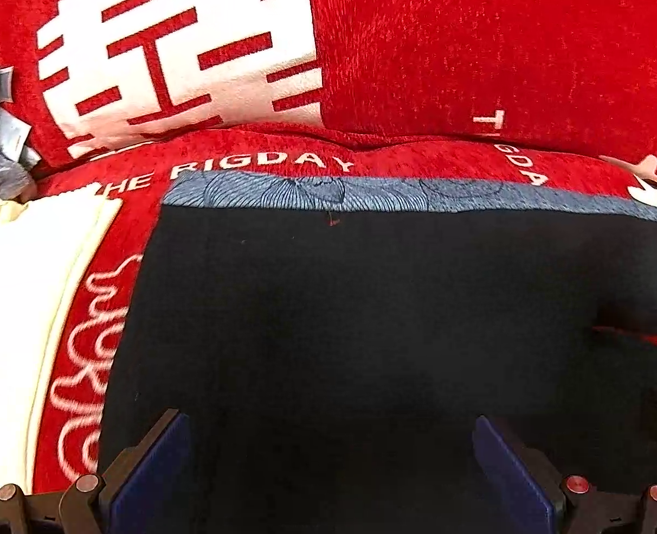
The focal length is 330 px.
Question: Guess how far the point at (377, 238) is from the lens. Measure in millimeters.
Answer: 226 millimeters from the camera.

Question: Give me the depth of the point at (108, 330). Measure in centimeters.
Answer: It's roughly 19 centimeters from the lens.

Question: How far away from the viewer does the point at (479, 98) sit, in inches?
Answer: Somewhere near 12 inches.

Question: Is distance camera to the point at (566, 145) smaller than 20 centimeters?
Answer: no

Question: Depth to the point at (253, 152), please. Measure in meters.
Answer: Roughly 0.34 meters.

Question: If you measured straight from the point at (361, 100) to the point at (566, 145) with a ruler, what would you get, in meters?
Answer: Just about 0.25 meters.

